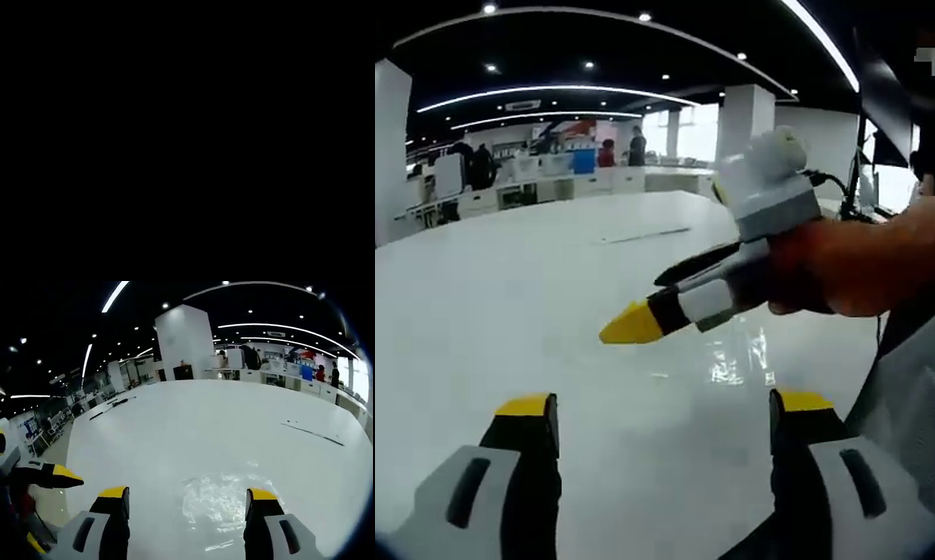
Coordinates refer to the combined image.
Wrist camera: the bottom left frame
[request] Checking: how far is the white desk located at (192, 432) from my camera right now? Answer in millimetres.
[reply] about 350 mm
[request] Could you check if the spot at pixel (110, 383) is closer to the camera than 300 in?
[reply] yes
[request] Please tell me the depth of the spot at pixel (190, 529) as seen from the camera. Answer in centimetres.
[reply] about 13.0 cm
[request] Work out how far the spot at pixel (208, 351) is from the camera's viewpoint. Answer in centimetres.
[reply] about 228.0 cm
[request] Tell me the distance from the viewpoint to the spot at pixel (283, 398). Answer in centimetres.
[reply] about 50.1 cm
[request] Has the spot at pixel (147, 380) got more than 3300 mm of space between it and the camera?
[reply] yes
